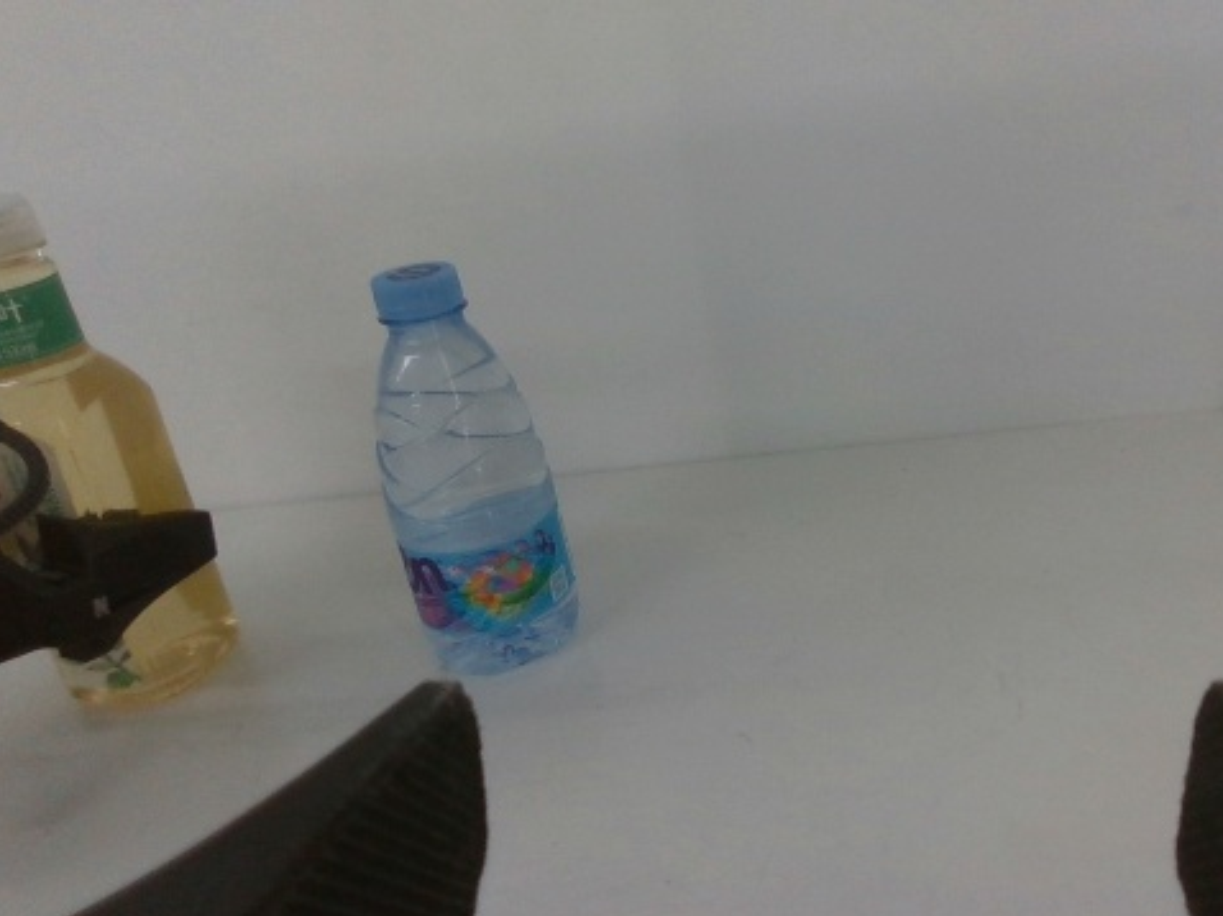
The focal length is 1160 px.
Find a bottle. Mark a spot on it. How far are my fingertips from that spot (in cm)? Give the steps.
Where the fingertips would meet: pixel (836, 767), depth ~ 11.9 cm
Bottle: pixel (469, 487), depth ~ 44.7 cm
Forward = object depth - fingertip depth = 44.7 - 11.9 = 32.8 cm
Right of the fingertips ~ -12.3 cm
Down from the fingertips ~ -2.1 cm
Distance = sqrt(forward**2 + right**2 + down**2) = sqrt(32.8**2 + (-12.3)**2 + (-2.1)**2) = 35.1 cm
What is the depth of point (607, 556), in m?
0.55
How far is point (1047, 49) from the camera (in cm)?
55.9
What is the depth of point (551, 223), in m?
0.60
